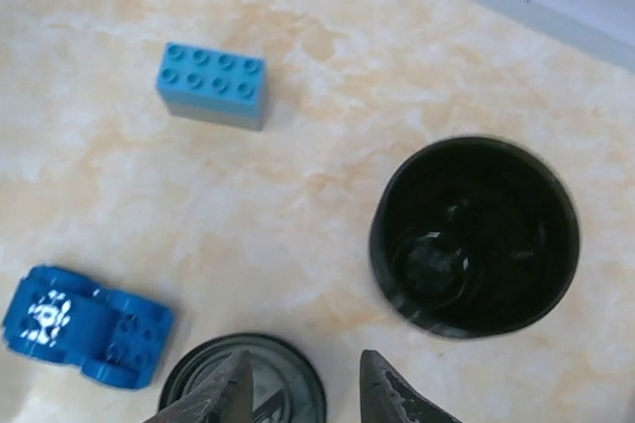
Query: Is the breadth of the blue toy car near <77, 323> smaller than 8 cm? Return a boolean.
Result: true
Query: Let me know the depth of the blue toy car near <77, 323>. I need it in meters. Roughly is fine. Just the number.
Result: 0.30
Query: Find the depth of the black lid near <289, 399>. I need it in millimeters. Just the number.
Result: 287
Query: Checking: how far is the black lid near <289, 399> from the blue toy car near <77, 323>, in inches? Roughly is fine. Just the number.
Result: 5
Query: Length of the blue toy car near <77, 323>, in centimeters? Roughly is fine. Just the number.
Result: 9
